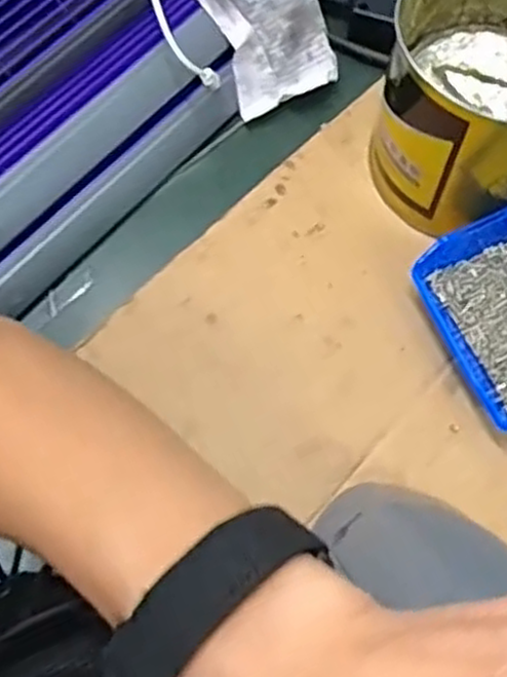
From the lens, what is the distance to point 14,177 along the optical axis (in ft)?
1.43

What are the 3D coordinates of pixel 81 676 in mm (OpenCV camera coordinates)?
(-88, 172, 447)

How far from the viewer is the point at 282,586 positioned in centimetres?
21.8

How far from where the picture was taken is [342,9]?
0.51 m

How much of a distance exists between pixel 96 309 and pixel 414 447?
206 mm

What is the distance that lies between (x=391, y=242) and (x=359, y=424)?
0.11 m

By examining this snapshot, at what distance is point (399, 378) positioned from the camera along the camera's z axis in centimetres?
43.8

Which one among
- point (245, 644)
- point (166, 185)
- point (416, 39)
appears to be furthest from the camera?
point (166, 185)

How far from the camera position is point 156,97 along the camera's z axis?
457mm

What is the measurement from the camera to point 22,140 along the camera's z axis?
43.9 cm

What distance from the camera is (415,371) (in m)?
0.44

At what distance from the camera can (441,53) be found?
44.2 centimetres

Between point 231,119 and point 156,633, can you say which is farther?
point 231,119

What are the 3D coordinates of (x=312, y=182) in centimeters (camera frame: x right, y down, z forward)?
(3.7, -9.9, 47.6)

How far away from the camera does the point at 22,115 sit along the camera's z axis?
0.43 m

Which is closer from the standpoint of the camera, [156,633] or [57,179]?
[156,633]

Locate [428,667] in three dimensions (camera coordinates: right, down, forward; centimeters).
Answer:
(4.0, 7.3, 18.4)

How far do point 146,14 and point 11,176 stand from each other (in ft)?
0.42

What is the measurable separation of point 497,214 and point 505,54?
104mm

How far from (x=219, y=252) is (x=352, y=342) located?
0.320 feet

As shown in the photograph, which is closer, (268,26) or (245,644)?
(245,644)

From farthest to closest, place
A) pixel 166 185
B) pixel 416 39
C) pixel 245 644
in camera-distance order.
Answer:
pixel 166 185 → pixel 416 39 → pixel 245 644

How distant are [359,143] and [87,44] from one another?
0.583 ft
